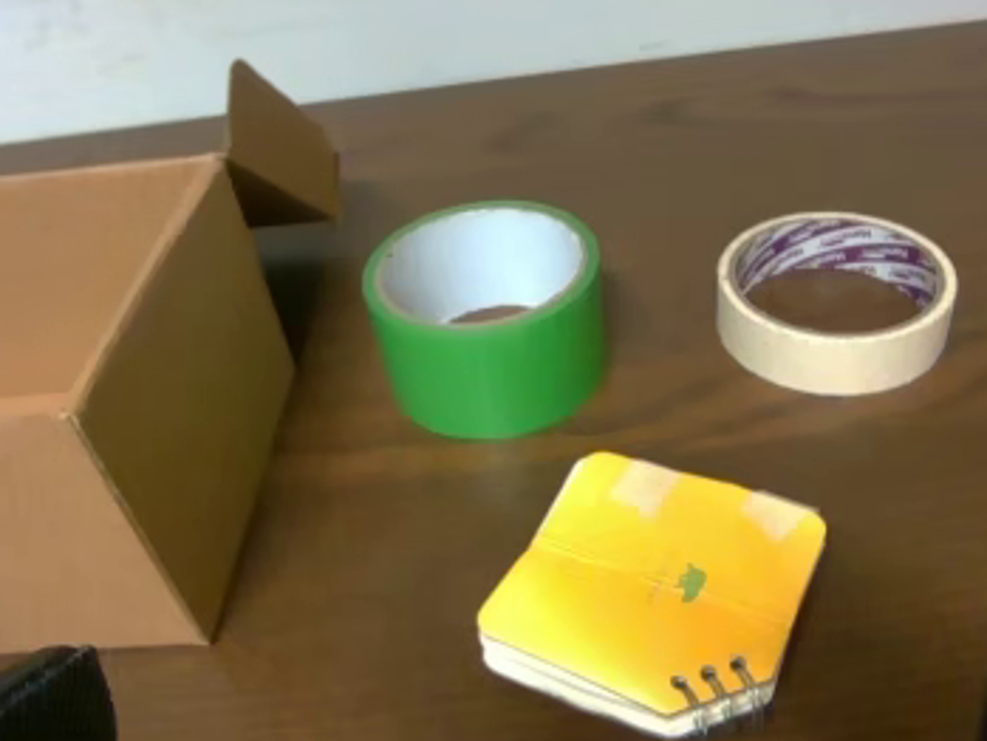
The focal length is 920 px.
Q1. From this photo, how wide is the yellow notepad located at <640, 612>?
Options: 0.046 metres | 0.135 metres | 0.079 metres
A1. 0.079 metres

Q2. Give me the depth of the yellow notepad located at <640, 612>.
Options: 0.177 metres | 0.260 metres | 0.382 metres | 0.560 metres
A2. 0.260 metres

